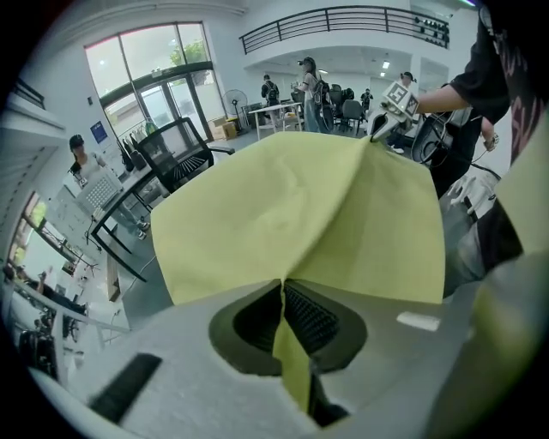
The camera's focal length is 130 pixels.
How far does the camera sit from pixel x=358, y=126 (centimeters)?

265.5cm

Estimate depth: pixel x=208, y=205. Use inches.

11.5in

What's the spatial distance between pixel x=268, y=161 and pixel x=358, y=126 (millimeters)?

3752mm

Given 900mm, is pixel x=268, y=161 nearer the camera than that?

yes

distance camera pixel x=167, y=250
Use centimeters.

22.6cm

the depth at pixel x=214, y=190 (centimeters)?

32.6cm

